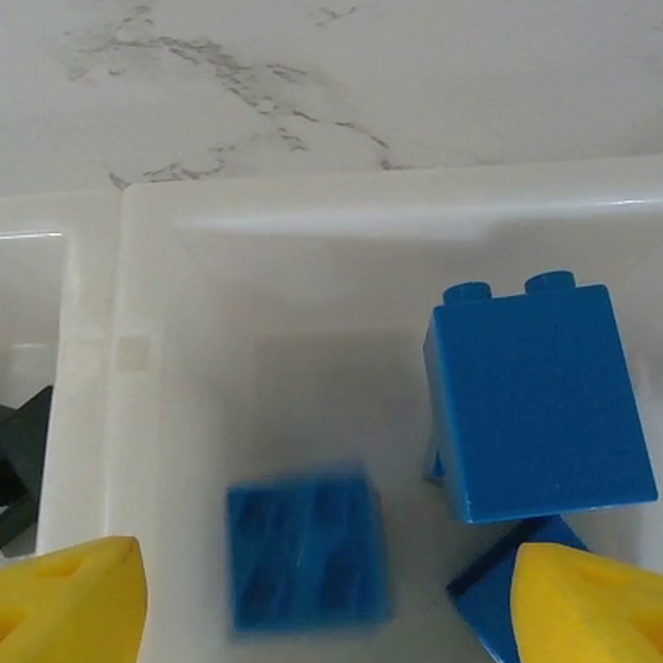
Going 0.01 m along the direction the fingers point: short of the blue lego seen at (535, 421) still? yes
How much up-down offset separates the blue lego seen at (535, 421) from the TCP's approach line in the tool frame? up 0.010 m
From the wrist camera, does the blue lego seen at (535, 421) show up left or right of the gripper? right
